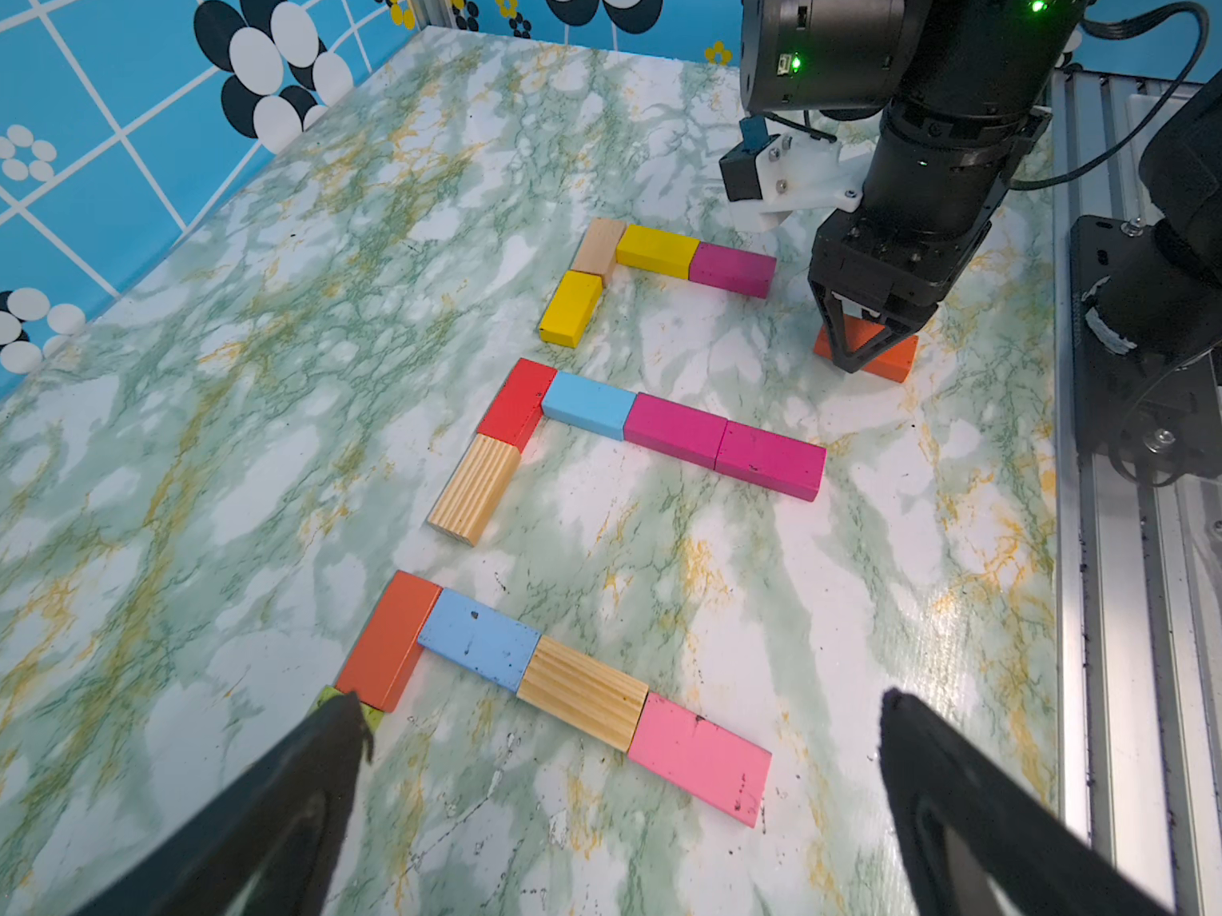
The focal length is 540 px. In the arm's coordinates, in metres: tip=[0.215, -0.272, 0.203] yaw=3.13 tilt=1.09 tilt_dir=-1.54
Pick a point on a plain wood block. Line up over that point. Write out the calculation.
Plain wood block: pixel (571, 686)
Going straight down, the gripper lands at: (644, 786)
Gap right in the image ≈ -0.033 m
Gap up in the image ≈ 0.038 m
Image right, in the arm's axes = (cos(yaw), sin(yaw)) = (cos(3.13), sin(3.13)) = (-1.000, 0.012)
Image up, in the arm's axes = (-sin(yaw), cos(yaw)) = (-0.012, -1.000)
Move = gap right × image right + gap up × image up = -0.033 × (-1.000, 0.012) + 0.038 × (-0.012, -1.000) = (0.033, -0.038) m
Goal = tip + move = (0.215, -0.272) + (0.033, -0.038) = (0.248, -0.310) m
Length of the move = √(0.033² + (-0.038)²) = 0.050 m
Lined up already (within 0.02 m)? 0.050 ≥ 0.02, so no
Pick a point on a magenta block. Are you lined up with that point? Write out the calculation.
Magenta block: pixel (778, 463)
Going straight down, the gripper lands at: (644, 786)
Gap right in the image ≈ 0.085 m
Gap up in the image ≈ 0.149 m
Image right, in the arm's axes = (cos(yaw), sin(yaw)) = (cos(3.13), sin(3.13)) = (-1.000, 0.012)
Image up, in the arm's axes = (-sin(yaw), cos(yaw)) = (-0.012, -1.000)
Move = gap right × image right + gap up × image up = 0.085 × (-1.000, 0.012) + 0.149 × (-0.012, -1.000) = (-0.087, -0.148) m
Goal = tip + move = (0.215, -0.272) + (-0.087, -0.148) = (0.128, -0.420) m
Length of the move = √((-0.087)² + (-0.148)²) = 0.172 m
Lined up (within 0.02 m)? 0.172 ≥ 0.02, so no
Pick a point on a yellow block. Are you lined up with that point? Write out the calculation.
Yellow block: pixel (581, 286)
Going straight down, the gripper lands at: (644, 786)
Gap right in the image ≈ -0.035 m
Gap up in the image ≈ 0.296 m
Image right, in the arm's axes = (cos(yaw), sin(yaw)) = (cos(3.13), sin(3.13)) = (-1.000, 0.012)
Image up, in the arm's axes = (-sin(yaw), cos(yaw)) = (-0.012, -1.000)
Move = gap right × image right + gap up × image up = -0.035 × (-1.000, 0.012) + 0.296 × (-0.012, -1.000) = (0.031, -0.296) m
Goal = tip + move = (0.215, -0.272) + (0.031, -0.296) = (0.246, -0.568) m
Length of the move = √(0.031² + (-0.296)²) = 0.298 m
Lined up (within 0.02 m)? 0.298 ≥ 0.02, so no
